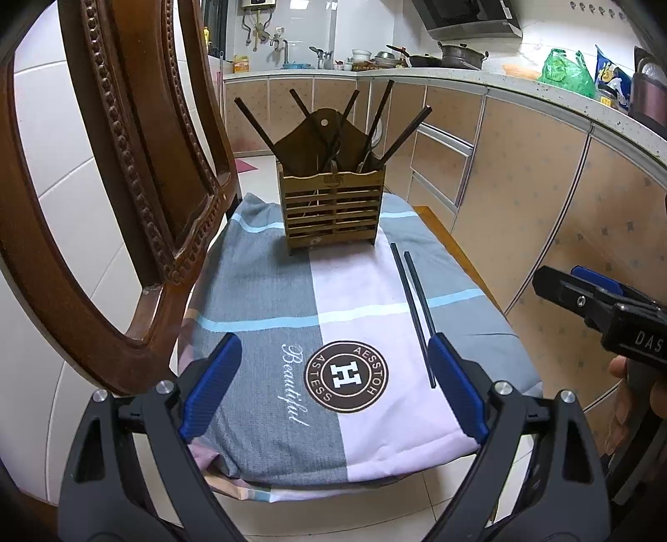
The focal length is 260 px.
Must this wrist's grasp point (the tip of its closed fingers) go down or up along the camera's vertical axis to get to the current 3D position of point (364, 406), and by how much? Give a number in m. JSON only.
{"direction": "down", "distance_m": 0.099}

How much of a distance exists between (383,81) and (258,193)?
1.102m

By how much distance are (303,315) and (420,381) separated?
154 mm

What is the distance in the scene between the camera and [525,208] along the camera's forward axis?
1.813 feet

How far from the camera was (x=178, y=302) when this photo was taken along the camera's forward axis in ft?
0.688

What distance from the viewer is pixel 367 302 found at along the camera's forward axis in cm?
31.8

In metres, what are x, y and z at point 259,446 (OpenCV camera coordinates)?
(-0.066, 0.162, 0.179)

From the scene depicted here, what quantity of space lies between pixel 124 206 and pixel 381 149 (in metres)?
1.629

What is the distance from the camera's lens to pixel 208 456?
0.142 meters

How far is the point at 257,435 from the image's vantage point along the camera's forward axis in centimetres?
18.6

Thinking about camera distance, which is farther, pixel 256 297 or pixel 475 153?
pixel 475 153

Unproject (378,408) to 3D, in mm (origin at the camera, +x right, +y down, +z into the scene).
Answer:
(42, 135, 211)

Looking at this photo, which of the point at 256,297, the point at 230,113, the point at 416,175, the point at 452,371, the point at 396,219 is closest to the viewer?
the point at 452,371

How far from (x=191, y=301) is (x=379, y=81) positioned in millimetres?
1758

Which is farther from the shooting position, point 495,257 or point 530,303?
point 495,257

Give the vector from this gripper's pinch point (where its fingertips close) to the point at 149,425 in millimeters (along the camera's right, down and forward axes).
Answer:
(-50, 10, -85)

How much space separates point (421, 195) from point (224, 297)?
104.9 centimetres

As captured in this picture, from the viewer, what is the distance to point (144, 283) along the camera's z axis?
0.616 feet

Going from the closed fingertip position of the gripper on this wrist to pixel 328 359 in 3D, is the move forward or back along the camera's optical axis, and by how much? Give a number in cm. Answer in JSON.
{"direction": "forward", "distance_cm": 12.6}

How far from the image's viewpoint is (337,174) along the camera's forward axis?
0.315 m

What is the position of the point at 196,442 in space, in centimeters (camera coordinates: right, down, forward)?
(-12.0, 15.5, 16.0)

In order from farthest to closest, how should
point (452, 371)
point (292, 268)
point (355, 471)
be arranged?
1. point (292, 268)
2. point (355, 471)
3. point (452, 371)

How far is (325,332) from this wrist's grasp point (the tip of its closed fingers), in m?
0.159

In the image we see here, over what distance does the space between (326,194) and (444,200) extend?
780mm

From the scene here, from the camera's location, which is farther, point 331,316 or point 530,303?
point 530,303

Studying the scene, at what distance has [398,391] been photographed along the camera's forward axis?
0.729ft

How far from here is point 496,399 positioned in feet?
0.197
